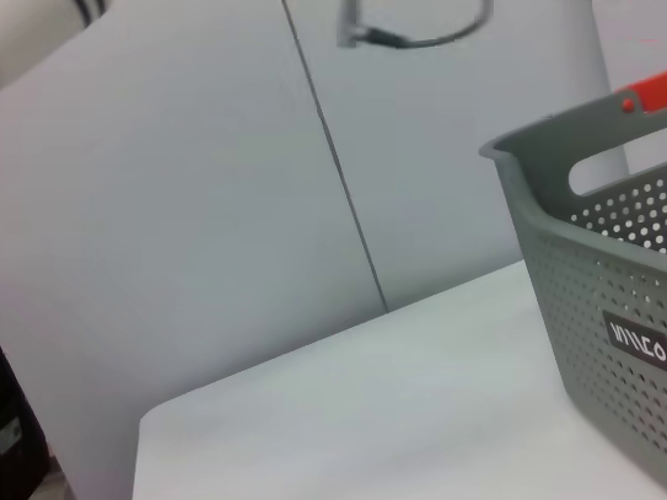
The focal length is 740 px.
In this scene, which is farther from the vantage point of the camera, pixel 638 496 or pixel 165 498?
pixel 165 498

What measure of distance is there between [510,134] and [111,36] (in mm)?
395

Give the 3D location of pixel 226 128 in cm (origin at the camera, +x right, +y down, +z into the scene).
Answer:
(-10.5, -11.9, 73.1)

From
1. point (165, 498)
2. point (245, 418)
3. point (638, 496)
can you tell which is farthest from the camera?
point (245, 418)

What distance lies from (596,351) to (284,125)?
0.417 metres

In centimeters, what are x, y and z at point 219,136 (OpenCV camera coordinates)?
(-11.2, -11.1, 73.1)

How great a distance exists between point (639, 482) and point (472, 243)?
16.32 inches

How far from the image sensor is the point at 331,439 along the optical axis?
57.7 centimetres

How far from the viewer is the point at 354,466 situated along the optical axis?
52.9cm

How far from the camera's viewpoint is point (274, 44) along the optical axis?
72.1 centimetres

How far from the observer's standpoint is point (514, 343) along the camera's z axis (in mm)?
626

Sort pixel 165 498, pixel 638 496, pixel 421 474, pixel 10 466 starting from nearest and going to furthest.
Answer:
pixel 638 496 < pixel 421 474 < pixel 165 498 < pixel 10 466

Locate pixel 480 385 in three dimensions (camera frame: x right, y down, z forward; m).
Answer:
(0.114, 0.105, 0.579)

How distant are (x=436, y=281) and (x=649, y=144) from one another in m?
0.264

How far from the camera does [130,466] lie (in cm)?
78.6

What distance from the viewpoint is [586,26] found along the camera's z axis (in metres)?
0.780

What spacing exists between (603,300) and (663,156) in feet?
1.534

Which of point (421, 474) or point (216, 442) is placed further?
point (216, 442)

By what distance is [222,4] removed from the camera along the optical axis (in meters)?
0.702

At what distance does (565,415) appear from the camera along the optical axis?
0.503m

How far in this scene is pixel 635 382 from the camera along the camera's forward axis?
0.388m

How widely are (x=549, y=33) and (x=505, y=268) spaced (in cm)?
24.6

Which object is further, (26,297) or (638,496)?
(26,297)
